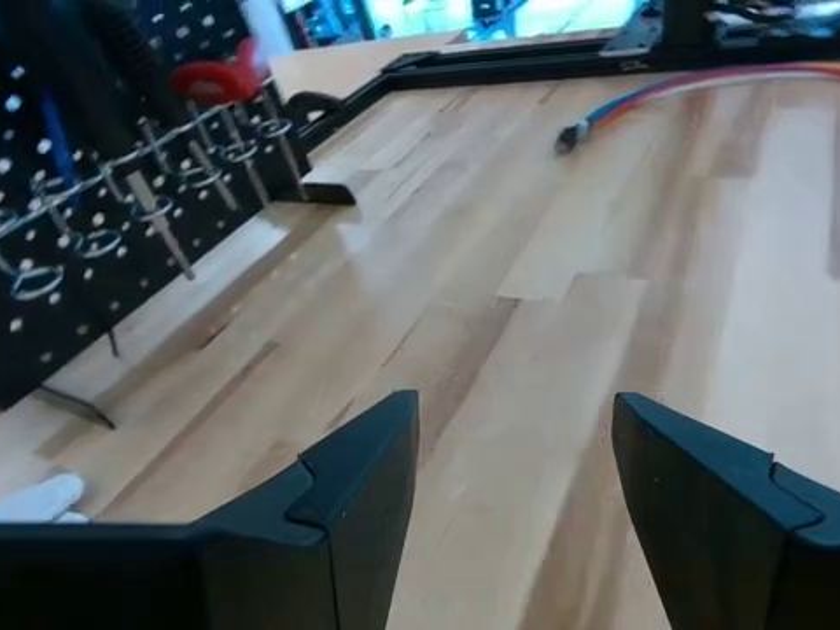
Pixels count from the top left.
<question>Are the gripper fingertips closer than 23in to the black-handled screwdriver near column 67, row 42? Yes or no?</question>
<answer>yes</answer>
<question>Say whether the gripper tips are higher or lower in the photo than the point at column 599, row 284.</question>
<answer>lower</answer>
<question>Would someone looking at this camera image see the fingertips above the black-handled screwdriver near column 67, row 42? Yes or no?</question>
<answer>no</answer>
